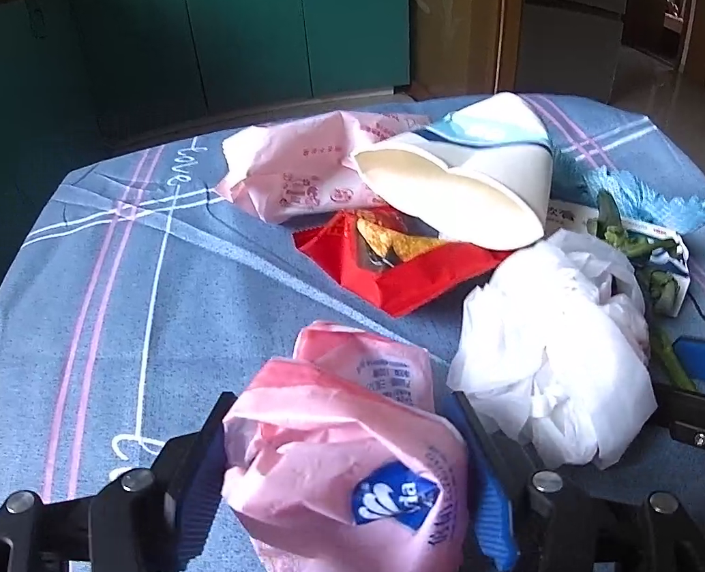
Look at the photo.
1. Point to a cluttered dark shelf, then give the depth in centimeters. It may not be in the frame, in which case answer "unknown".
unknown
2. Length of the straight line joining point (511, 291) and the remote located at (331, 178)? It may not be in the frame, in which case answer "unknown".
unknown
3. Give a pixel on a crumpled pink bag, and its distance along the optical axis in centimeters. It may not be in the frame, in which case answer "unknown".
(350, 491), 8.0 cm
4. Judge whether the tabletop located at (99, 348) lies more than 29 cm away from the camera. Write 1 for yes and 0 for no. It may not be in the frame, in which case answer "unknown".
0
